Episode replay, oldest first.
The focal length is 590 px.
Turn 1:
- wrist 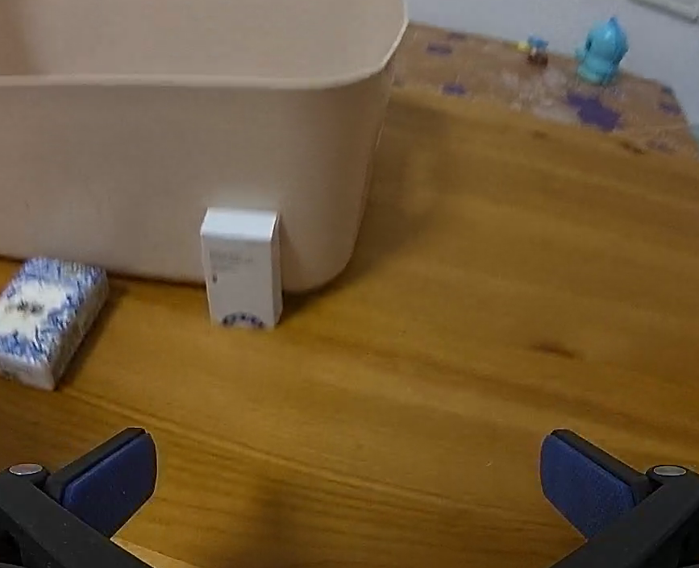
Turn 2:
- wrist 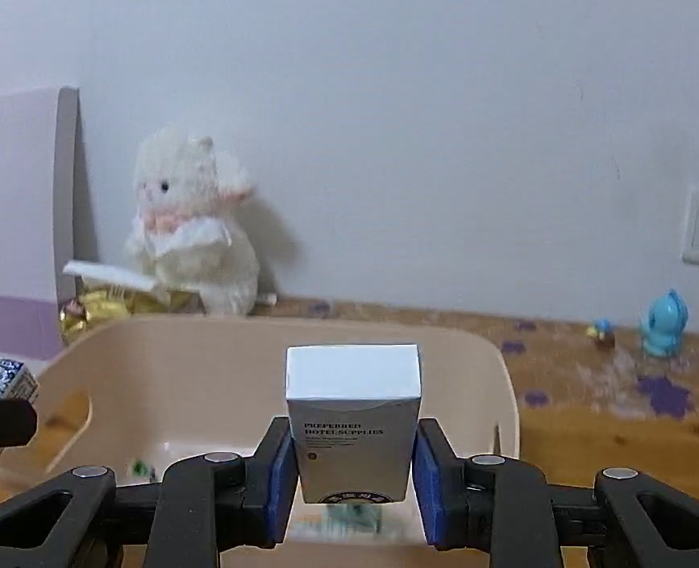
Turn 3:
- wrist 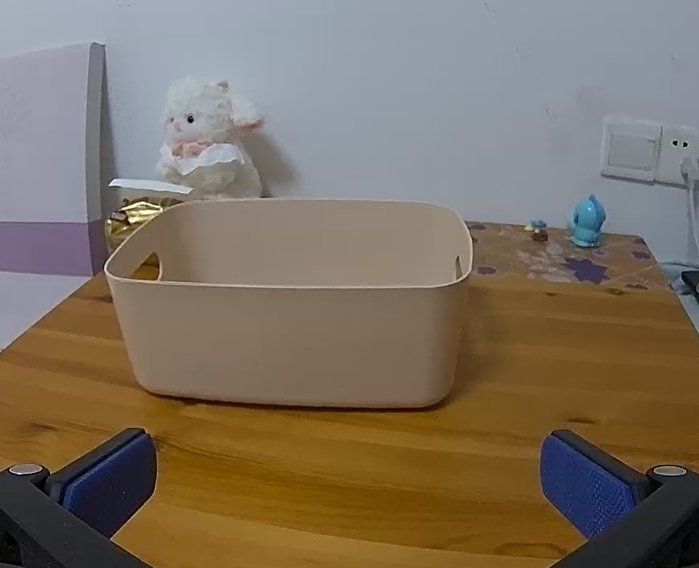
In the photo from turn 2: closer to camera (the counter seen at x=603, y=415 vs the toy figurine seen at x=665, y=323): counter
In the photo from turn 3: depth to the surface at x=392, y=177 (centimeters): 91.7
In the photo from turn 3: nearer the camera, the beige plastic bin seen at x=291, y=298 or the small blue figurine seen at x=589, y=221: beige plastic bin
